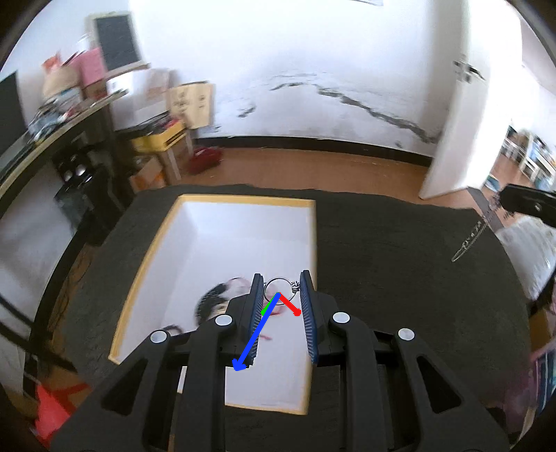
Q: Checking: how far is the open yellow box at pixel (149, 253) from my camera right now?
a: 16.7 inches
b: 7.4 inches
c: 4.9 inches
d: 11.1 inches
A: d
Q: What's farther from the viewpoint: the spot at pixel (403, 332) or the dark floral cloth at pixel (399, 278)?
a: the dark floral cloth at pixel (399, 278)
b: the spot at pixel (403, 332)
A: a
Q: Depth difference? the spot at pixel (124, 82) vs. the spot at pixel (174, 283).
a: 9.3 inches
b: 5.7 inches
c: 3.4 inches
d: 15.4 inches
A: d
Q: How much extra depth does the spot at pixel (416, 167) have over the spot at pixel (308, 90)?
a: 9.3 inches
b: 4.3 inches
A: a
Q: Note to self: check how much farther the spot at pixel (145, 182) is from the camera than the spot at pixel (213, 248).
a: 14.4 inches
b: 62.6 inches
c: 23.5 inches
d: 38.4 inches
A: c
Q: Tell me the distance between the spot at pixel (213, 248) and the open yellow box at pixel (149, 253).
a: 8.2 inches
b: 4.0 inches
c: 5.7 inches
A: c
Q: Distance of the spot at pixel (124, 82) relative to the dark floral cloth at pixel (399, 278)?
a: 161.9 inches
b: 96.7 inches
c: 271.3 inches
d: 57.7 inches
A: d
